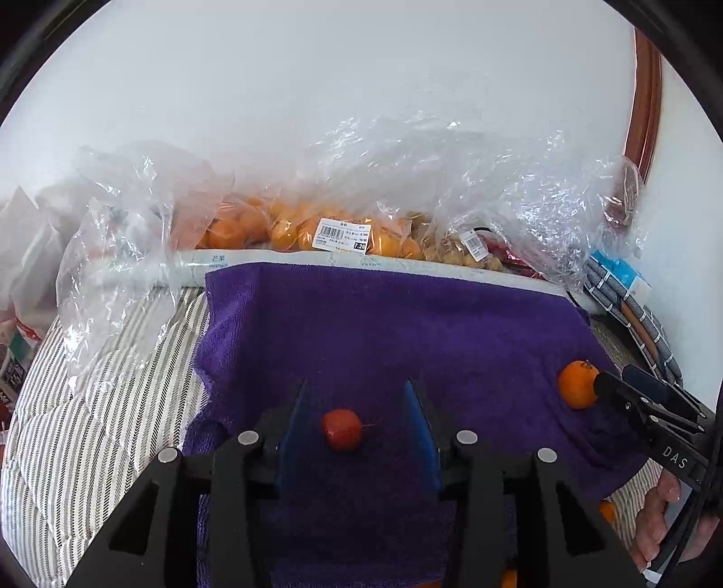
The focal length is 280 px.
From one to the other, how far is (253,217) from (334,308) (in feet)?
0.54

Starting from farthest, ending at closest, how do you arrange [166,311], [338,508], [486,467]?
[166,311]
[338,508]
[486,467]

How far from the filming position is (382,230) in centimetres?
28.5

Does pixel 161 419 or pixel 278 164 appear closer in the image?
pixel 161 419

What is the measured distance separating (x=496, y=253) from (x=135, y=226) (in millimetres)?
396

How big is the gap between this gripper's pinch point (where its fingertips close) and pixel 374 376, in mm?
55

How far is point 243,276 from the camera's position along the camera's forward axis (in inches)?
7.38

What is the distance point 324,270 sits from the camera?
21.1cm

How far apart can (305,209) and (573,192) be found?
0.33 metres

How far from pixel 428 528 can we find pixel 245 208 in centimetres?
33.8

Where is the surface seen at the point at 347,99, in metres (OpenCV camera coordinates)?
(-0.012, -0.259, 0.261)

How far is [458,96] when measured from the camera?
270 mm

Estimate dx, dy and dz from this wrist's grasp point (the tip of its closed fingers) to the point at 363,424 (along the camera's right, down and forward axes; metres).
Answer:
(0.004, 0.031, 0.026)

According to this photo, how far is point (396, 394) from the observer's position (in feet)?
0.57

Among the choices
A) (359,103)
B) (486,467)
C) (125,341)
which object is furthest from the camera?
(359,103)

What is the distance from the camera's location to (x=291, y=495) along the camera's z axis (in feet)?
0.39

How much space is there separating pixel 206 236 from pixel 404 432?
24.4 cm

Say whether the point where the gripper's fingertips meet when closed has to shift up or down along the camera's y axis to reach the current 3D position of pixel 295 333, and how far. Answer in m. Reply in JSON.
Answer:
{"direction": "up", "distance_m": 0.021}

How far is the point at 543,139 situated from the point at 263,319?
0.38 m

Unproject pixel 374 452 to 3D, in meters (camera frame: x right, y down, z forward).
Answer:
(0.010, 0.079, 0.144)

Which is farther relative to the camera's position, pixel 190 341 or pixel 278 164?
pixel 278 164

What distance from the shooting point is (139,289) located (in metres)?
0.17

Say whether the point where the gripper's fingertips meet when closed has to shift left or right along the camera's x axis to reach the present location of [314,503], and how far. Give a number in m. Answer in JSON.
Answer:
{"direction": "left", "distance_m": 0.022}

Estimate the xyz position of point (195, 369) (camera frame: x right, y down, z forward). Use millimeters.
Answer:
(-86, 30, 128)

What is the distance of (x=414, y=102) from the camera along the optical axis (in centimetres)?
27.2

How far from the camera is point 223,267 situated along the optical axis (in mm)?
191

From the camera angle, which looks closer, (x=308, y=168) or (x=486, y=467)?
(x=486, y=467)
